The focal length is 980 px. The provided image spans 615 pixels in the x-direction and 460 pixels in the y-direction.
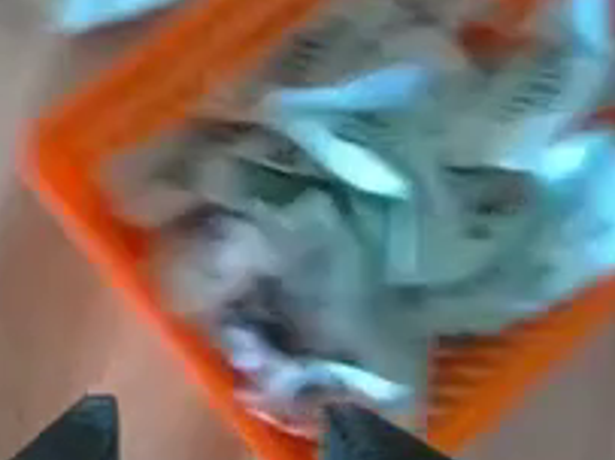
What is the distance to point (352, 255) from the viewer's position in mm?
230

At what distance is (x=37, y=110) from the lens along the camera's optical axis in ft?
0.876

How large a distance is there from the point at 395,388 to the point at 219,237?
55 millimetres

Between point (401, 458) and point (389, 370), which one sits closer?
point (401, 458)

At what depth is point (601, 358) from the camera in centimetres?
29.5

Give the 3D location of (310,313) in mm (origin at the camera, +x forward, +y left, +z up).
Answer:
(228, 0, -19)

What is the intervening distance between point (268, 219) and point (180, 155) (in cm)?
3.2

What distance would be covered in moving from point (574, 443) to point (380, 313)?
0.093 m

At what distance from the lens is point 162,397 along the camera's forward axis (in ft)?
0.851

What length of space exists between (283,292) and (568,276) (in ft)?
0.220

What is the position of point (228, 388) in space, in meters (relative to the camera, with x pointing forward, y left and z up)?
(0.212, 0.018, -0.035)

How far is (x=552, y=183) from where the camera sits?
245 millimetres

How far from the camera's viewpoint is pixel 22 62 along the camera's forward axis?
0.269m

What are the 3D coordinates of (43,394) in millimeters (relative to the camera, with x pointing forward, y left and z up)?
(251, 70, -44)

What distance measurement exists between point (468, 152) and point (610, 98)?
2.06 inches

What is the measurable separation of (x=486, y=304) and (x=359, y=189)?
0.135 feet

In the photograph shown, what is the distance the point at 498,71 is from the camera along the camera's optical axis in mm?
280

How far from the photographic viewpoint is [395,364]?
0.222m

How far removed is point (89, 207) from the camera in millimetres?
223
